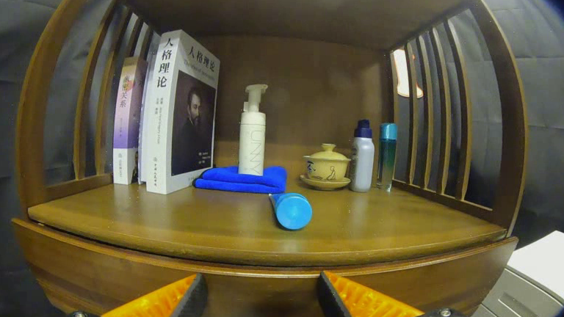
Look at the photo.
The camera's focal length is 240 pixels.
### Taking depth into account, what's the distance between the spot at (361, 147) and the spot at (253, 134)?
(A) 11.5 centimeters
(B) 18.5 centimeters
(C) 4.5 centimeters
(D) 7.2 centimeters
(B)

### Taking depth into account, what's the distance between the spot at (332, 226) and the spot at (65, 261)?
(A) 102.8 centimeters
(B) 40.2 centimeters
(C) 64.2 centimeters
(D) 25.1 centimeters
(D)

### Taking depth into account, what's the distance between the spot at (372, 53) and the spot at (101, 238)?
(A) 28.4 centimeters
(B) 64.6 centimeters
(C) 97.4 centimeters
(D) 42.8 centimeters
(B)

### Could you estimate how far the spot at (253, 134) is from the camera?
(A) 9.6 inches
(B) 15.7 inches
(B)

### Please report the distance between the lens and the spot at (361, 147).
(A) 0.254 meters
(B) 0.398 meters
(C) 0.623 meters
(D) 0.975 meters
(B)

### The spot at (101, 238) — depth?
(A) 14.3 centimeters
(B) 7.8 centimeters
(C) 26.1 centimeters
(A)

